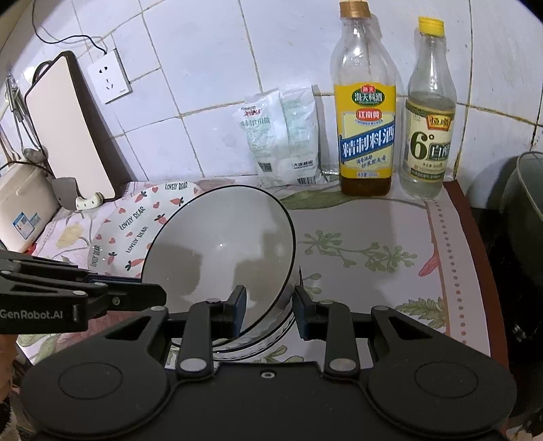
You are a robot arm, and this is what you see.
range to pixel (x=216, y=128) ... 38.7 cm
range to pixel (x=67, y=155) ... 44.6 cm
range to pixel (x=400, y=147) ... 30.8 cm
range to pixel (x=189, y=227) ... 19.1 cm
